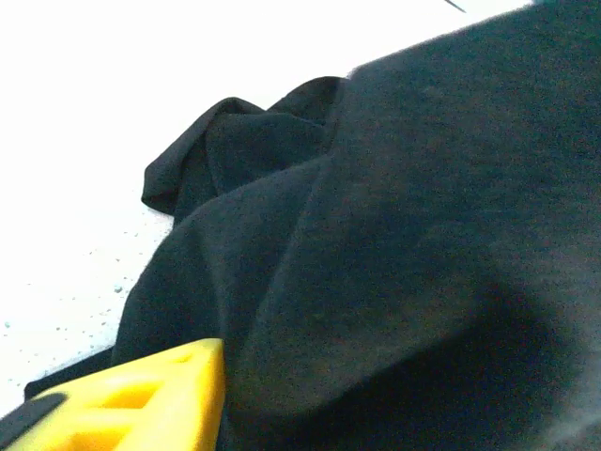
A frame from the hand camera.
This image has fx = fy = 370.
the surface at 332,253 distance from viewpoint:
6.4 cm
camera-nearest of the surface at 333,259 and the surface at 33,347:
the surface at 333,259
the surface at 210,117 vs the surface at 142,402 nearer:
the surface at 142,402
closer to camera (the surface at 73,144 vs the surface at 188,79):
the surface at 73,144
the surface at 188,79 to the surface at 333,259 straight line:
33.1 cm
